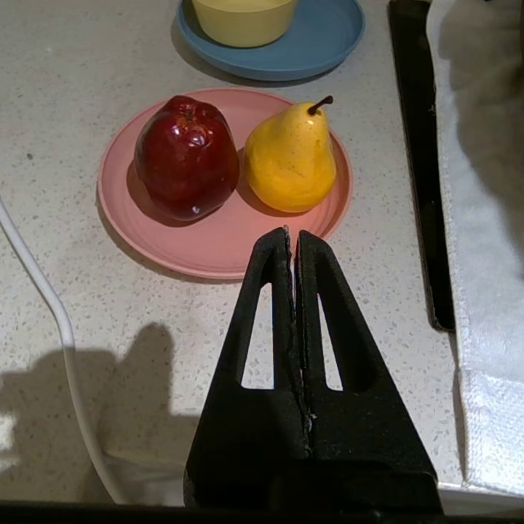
Question: which way does the yellow pear need to move to get to the red apple? left or right?
Answer: Left.

Question: The yellow pear stays put; if you carried the pink plate near (201, 248) there, would you move it right or left across the image?
Answer: Right.

Question: Down or up in the picture: which way must the red apple go to end up at the pink plate near (201, 248)?
Answer: Down.

Question: From what you can see on screen, is the yellow pear up or down from the pink plate near (201, 248)?
Answer: Up.

Question: Down or up: in the picture, where is the pink plate near (201, 248) compared with the yellow bowl near (244, 22)?
Answer: Down.

Question: is a 50 mm opening between the fingers wide enough for the red apple? Reply YES or NO.
Answer: NO.

Question: Hey, can you tell me if the yellow pear is wider than 30 mm? Reply YES or NO.
Answer: YES.

